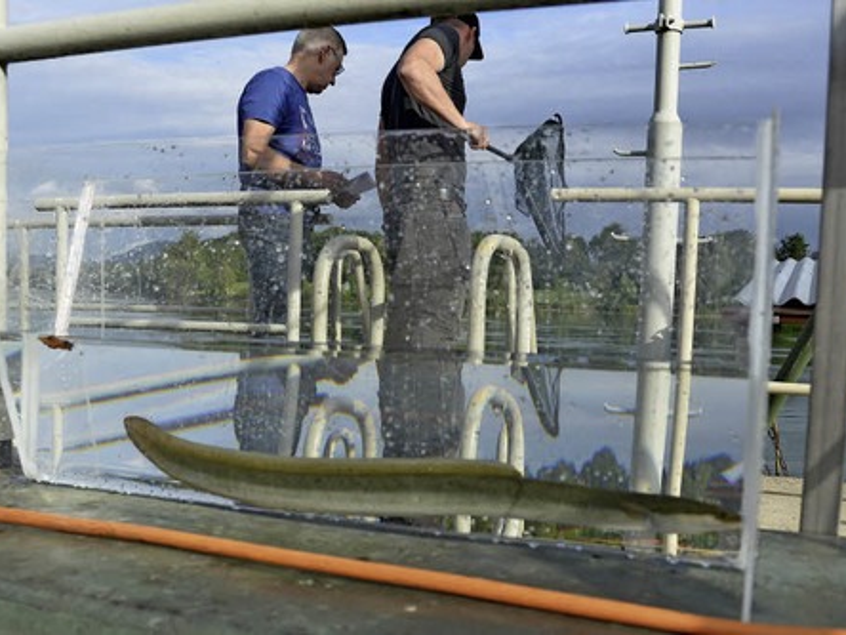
Distance of the dip net at (540, 182) from the lens, in m? No need to be exact. Maybe 4.3 m.
